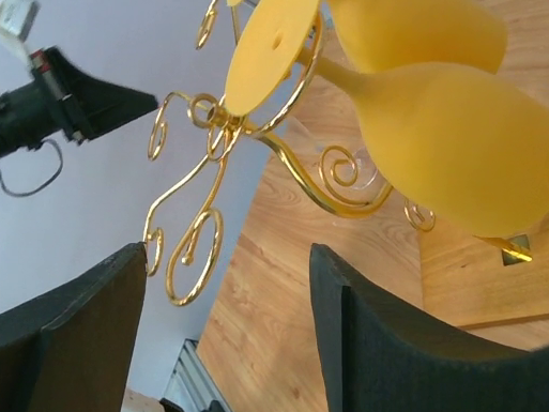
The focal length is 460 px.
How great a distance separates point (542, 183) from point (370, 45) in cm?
12.5

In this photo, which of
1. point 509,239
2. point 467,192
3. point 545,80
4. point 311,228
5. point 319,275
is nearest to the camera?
point 319,275

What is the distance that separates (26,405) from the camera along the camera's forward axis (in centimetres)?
6.6

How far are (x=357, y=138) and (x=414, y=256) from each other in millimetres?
229

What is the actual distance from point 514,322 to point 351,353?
0.39 meters

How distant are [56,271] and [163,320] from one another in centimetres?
24.6

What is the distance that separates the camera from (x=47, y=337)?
0.07 meters

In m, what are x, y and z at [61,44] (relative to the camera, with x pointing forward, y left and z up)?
(0.779, 0.376, 0.286)

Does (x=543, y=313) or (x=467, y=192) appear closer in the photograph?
(x=467, y=192)

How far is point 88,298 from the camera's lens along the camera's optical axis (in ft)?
0.31

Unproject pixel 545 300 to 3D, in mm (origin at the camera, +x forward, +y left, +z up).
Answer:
(394, -222, -77)

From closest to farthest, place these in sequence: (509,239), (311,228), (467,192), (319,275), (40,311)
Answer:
(40,311) → (319,275) → (467,192) → (509,239) → (311,228)

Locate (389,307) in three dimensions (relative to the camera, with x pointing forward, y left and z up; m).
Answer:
(0.093, -0.022, -0.020)

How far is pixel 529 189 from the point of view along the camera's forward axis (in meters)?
0.24

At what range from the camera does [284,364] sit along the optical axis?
69.2 cm

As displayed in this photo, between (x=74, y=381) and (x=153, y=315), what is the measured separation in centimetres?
92.4

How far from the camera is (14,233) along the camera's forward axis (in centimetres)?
80.7

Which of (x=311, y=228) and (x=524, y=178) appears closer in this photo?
(x=524, y=178)

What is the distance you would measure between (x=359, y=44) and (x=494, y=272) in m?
0.27

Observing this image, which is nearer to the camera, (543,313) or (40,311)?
(40,311)

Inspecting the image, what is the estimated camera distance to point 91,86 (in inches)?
18.26

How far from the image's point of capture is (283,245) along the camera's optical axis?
79.1 centimetres

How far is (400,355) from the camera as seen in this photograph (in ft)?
0.21
